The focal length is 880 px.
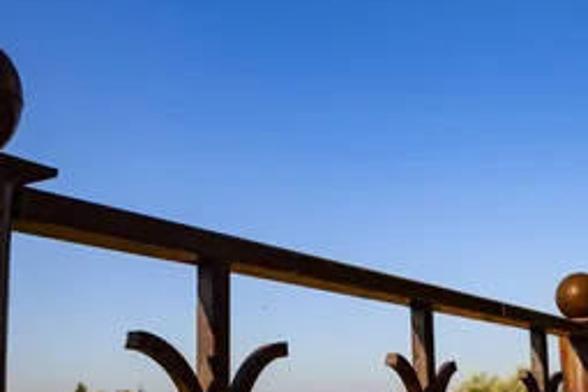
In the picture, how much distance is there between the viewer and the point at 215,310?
3.54ft

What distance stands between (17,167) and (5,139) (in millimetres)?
29

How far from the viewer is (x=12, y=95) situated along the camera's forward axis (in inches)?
33.3

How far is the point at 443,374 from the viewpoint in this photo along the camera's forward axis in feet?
4.93

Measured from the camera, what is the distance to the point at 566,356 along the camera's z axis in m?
2.23

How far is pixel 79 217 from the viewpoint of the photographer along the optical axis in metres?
0.94

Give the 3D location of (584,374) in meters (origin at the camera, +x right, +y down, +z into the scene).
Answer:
(0.73, 0.45, 2.20)

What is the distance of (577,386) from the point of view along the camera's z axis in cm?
221

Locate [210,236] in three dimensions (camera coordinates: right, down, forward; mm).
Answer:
(-105, 52, 1105)

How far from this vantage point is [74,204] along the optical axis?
0.94 m

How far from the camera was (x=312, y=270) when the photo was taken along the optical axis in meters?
1.29

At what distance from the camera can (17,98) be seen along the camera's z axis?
0.86m

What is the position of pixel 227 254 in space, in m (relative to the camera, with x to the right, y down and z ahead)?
(-0.09, 0.08, 1.12)
